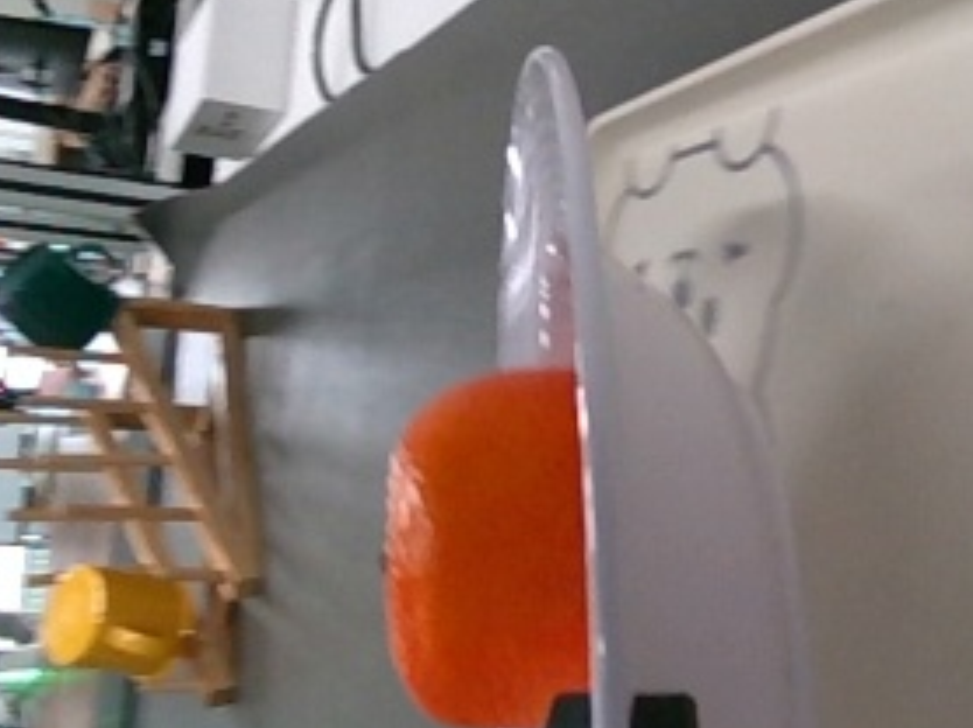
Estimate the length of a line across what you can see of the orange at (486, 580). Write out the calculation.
True size ≈ 5.5 cm
Edges: (486, 376), (486, 726)
Size in pixels = 726 - 376 = 350 px
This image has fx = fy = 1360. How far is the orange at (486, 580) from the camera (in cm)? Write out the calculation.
Depth = focal length × true size / size in pixels = 1360 × 5.5 / 350 = 21.4 cm
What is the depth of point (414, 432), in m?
0.22
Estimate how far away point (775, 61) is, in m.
0.32
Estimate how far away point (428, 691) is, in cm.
21.4
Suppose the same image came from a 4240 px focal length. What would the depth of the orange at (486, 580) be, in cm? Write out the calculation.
Depth = focal length × true size / size in pixels = 4240 × 5.5 / 350 = 66.6 cm
